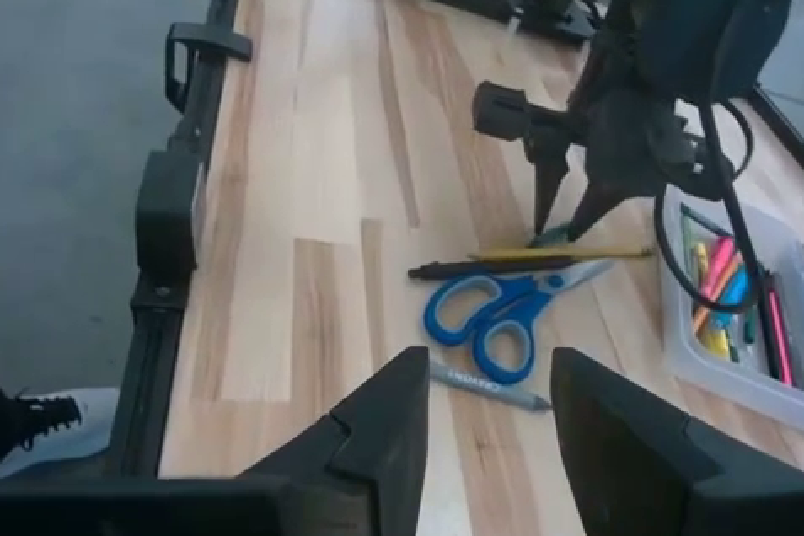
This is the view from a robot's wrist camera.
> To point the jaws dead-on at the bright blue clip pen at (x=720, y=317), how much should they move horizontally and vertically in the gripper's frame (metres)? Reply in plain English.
Move the gripper 0.202 m right and 0.122 m down.
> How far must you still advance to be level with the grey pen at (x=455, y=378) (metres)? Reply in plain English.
Roughly 0.178 m ahead of the tips.
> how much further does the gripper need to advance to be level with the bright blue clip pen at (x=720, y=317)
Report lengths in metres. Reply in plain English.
I'd say 0.281 m.
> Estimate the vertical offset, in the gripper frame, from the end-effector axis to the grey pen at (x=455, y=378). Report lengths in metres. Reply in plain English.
Just 0.112 m down.
